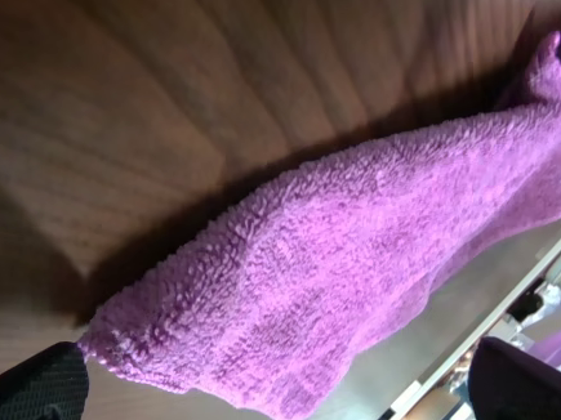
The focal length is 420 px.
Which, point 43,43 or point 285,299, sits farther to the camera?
point 285,299

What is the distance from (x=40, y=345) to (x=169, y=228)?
0.043 m

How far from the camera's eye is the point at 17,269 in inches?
3.30

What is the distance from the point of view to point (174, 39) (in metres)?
0.075

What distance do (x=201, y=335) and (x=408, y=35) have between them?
0.331ft

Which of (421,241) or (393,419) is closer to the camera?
(421,241)

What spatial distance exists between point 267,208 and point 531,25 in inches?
5.35

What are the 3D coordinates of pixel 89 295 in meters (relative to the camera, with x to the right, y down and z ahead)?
(-0.047, 0.021, 0.102)

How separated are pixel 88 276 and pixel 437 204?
0.413 ft

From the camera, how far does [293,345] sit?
18.0 centimetres

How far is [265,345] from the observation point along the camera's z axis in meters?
0.166

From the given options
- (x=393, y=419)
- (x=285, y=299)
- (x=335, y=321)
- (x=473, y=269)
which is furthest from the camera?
(x=393, y=419)

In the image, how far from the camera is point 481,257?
444 millimetres

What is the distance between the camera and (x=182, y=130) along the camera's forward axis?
0.291 ft

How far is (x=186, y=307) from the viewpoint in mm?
104

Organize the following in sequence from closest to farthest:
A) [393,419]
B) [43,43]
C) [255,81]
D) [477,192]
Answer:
[43,43]
[255,81]
[477,192]
[393,419]

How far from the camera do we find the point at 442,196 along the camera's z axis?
0.526 feet

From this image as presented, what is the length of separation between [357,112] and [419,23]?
2.9cm

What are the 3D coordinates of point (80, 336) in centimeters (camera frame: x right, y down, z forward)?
(-5.3, 3.4, 11.0)

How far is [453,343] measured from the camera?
1.018 meters

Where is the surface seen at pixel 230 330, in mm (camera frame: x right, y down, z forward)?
(-16, 38, 132)

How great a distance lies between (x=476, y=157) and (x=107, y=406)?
15.6 cm

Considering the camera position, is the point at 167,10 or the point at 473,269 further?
the point at 473,269
